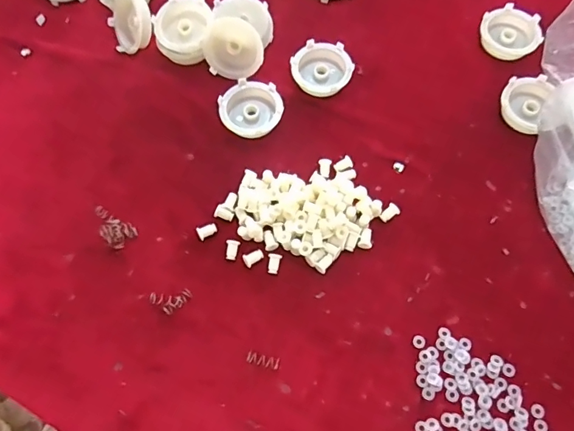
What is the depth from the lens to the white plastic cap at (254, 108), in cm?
43.0
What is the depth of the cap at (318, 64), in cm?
44.6
